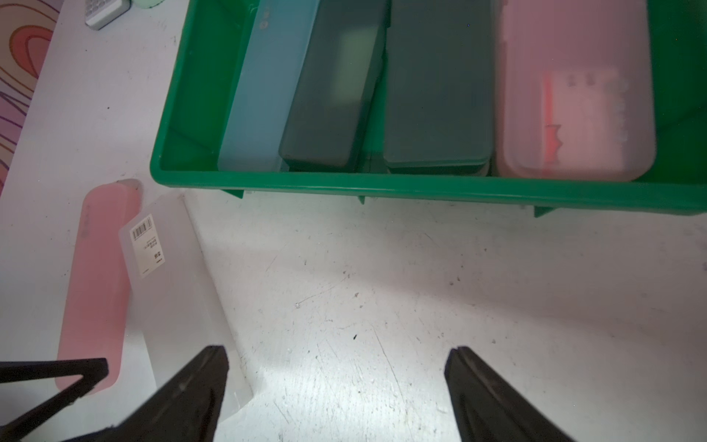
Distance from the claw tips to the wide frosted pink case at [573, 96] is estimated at 0.199 m.
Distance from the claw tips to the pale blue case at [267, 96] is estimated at 0.246 m.
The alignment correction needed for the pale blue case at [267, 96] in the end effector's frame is 0.083 m to the left and 0.081 m up.
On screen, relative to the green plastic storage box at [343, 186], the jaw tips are lower.
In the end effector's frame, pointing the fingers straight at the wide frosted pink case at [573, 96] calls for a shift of 0.142 m to the right and 0.084 m up.
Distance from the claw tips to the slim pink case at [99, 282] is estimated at 0.333 m.
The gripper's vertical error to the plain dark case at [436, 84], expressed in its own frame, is 0.090 m up.
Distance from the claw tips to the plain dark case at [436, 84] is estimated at 0.179 m.
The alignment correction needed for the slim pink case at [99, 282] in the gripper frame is 0.278 m to the left and 0.094 m down.
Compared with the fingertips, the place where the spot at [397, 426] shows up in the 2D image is lower.
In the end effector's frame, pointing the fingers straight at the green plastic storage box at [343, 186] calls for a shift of 0.003 m to the left and 0.032 m up.
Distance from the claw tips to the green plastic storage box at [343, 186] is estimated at 0.103 m.
